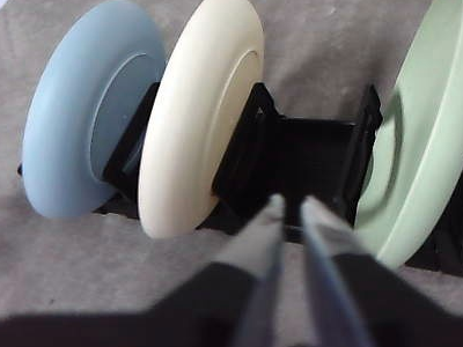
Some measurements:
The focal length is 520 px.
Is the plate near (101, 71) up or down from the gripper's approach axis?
You'd move down.

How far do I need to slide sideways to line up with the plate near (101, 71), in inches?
It's 5.9 inches left.

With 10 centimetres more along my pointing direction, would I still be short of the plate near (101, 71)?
yes

